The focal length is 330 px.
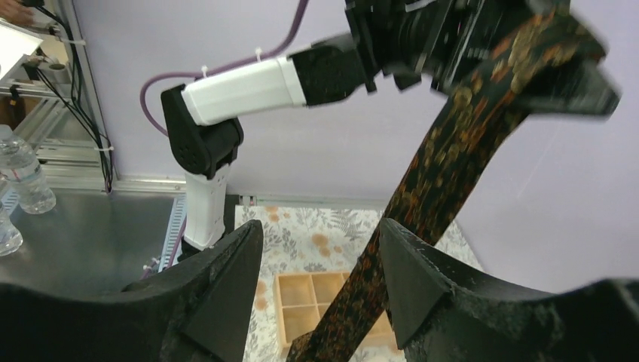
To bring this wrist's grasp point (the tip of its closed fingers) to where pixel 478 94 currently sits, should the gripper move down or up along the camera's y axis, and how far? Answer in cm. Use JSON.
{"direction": "up", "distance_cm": 6.9}

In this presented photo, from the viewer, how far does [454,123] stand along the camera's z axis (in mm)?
197

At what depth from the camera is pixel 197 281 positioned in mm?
77

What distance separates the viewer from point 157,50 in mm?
688

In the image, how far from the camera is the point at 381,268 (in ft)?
0.957

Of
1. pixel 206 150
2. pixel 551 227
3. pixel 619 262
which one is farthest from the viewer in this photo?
pixel 551 227

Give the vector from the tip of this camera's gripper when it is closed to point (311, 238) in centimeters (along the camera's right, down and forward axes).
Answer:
(-2.9, 12.8, 73.7)

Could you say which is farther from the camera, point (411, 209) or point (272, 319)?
point (272, 319)

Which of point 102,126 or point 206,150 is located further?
point 102,126

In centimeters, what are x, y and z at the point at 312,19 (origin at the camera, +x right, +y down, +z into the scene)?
(-2.2, -35.4, 69.8)

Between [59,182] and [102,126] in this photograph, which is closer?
[102,126]

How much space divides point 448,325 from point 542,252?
2.864 feet

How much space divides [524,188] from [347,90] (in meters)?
0.714

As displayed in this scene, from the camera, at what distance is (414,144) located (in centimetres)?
99.4

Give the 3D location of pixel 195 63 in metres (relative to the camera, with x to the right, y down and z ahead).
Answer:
(-0.283, -0.269, 0.721)

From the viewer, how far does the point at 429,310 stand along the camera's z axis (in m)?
0.080

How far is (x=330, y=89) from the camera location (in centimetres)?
32.1

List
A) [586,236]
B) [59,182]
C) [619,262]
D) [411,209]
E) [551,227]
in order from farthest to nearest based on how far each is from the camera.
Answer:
[59,182] > [551,227] > [586,236] > [619,262] > [411,209]

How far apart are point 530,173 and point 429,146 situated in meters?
0.747

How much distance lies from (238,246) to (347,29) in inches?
28.47

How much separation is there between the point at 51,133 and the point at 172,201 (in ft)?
1.182

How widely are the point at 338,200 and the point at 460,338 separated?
0.977 m

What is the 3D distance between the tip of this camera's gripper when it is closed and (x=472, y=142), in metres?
0.111

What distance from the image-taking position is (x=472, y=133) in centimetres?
19.3

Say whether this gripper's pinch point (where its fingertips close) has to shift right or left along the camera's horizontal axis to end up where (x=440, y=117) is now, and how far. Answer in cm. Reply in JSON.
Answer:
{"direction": "right", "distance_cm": 7.6}

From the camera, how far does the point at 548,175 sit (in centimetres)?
76.6

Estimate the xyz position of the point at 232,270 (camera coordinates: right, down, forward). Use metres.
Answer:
(-0.027, 0.026, 0.099)
